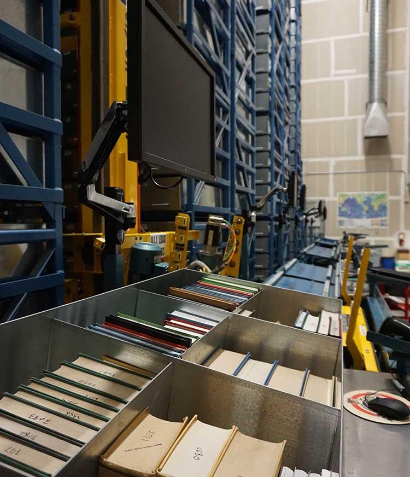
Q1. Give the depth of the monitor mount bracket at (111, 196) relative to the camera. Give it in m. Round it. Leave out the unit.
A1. 1.46

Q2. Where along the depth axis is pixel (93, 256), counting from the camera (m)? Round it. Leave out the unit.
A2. 1.84

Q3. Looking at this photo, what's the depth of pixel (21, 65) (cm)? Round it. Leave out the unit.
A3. 149

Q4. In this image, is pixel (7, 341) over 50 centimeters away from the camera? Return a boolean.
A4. True

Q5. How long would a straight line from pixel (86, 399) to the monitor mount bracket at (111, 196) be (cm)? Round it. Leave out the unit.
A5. 62

